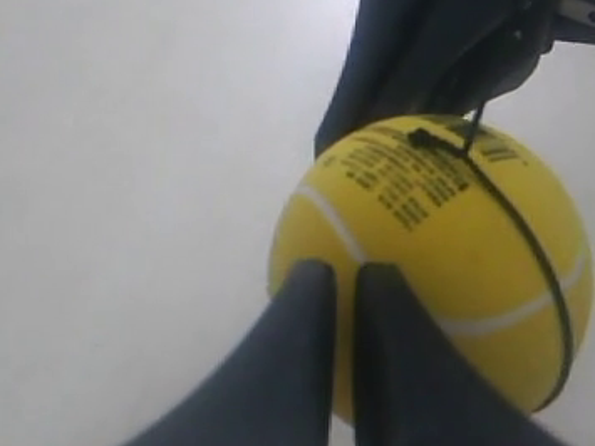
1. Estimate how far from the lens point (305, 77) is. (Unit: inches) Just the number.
16.8
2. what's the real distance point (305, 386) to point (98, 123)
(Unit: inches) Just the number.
12.9
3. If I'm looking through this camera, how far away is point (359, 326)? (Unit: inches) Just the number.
3.9
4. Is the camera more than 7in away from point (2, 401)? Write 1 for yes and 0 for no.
1
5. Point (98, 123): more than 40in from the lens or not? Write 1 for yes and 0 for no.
0
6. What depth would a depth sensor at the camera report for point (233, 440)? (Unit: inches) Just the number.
2.8
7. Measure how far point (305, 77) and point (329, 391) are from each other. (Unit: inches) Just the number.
13.6
